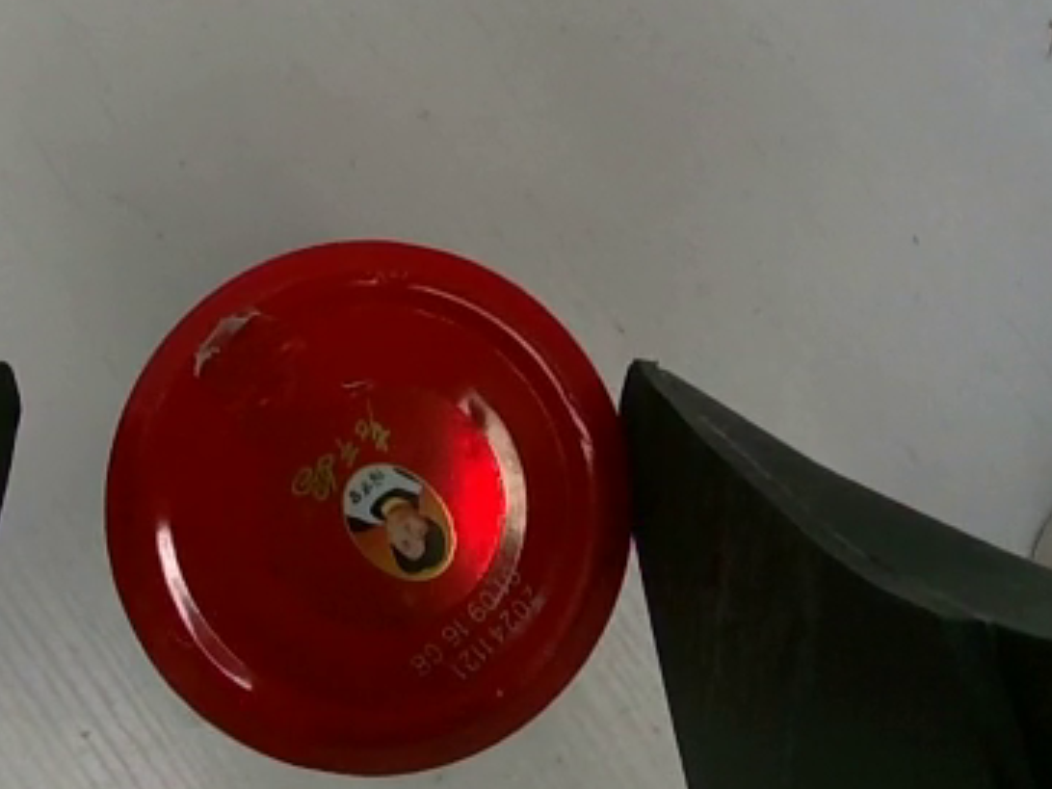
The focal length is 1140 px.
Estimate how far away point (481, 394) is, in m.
0.139
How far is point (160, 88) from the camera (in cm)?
28.5
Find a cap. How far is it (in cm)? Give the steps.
Pixel: (371, 521)
Edges: (368, 244), (368, 773)
Apparent size = 773 − 244 = 529 px
Physical size ≈ 6.4 cm
Distance = focal length × physical size / apparent size = 1140 × 6.4 / 529 = 13.8 cm
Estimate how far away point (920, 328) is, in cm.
27.8
